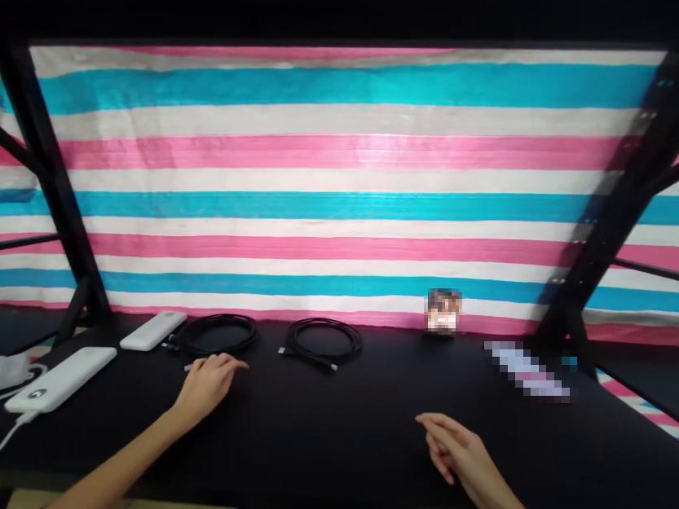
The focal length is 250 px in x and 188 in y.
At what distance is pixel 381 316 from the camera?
0.654 m

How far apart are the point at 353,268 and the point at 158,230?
470 millimetres

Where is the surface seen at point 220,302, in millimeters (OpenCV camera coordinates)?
(-308, 166, 620)

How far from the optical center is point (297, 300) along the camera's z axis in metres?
0.632

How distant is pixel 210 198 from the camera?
515 mm

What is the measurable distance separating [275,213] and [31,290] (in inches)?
29.03

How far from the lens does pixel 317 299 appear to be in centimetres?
63.4

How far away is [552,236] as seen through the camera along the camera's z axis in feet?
2.019

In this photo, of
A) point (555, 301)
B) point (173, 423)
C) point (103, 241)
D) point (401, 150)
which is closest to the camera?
point (173, 423)

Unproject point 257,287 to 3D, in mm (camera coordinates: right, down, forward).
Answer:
(-208, 110, 618)

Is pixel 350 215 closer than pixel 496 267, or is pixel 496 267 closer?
pixel 350 215

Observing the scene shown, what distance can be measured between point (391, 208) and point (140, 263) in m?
0.610

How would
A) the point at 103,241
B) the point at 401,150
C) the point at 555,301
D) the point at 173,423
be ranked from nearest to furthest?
the point at 173,423 → the point at 401,150 → the point at 103,241 → the point at 555,301

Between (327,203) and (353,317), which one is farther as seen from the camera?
(353,317)

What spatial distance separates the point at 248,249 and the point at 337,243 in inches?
8.18

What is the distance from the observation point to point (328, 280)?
628mm

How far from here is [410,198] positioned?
0.553 meters

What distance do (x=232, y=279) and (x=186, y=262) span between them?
12.0cm

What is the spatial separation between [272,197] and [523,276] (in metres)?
0.621

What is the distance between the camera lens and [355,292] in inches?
25.49

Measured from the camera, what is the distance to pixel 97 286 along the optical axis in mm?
570

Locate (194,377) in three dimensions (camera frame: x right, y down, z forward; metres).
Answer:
(-0.220, 0.247, 0.358)

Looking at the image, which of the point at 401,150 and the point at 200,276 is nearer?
the point at 401,150
